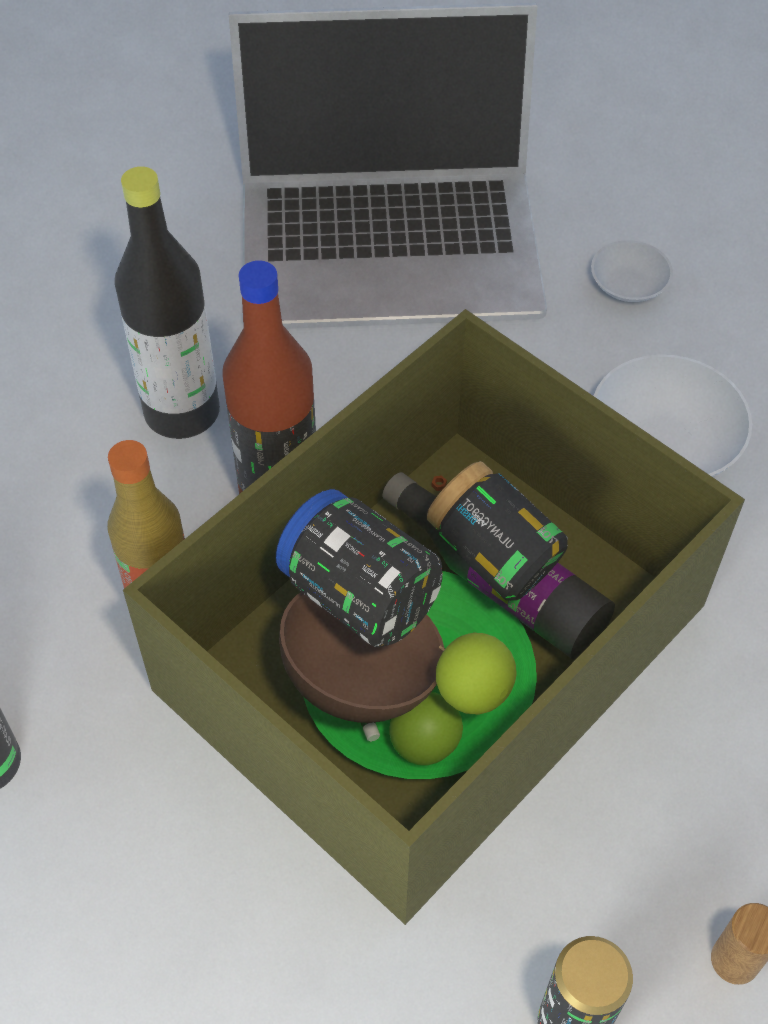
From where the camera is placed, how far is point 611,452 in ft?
3.95

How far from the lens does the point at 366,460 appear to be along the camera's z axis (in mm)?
1252

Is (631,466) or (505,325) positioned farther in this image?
(505,325)

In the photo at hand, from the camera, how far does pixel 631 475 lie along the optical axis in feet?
3.95

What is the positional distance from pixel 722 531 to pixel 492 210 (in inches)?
21.77

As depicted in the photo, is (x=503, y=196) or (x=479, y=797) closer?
(x=479, y=797)

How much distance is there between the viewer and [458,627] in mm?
1243

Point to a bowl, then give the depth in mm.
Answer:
(356, 665), 1161 mm

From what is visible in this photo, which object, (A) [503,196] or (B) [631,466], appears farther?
(A) [503,196]

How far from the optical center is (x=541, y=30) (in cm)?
173.0

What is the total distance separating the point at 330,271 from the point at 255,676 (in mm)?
480

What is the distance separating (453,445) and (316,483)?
0.21 meters

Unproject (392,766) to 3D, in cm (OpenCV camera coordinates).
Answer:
(0.7, 21.0, 115.3)

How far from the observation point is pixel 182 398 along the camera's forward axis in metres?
1.32

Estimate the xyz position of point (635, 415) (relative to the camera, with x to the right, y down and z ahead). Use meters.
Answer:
(0.249, -0.096, 1.384)

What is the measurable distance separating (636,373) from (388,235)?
1.057 feet

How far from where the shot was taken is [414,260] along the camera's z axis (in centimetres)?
149.2

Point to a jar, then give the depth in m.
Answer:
[497,531], 1.123 m

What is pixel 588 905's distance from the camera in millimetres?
1111
